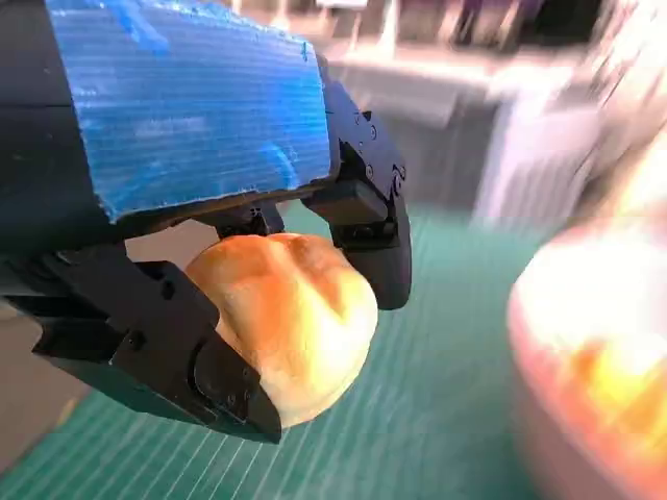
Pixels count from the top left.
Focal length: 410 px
Looking through the camera, the bread roll at (x=287, y=324) is about 11.0 centimetres away.
The spot at pixel (x=589, y=295) is at a depth of 22.5 centimetres.
Along the camera's viewing axis, the spot at pixel (x=450, y=281) is 36.0 centimetres out.
Straight-line distance, the spot at pixel (x=589, y=295) to the bread roll at (x=287, y=324): 19.3 centimetres.
The spot at pixel (x=128, y=426) has a depth from the camera of 22.1 centimetres.
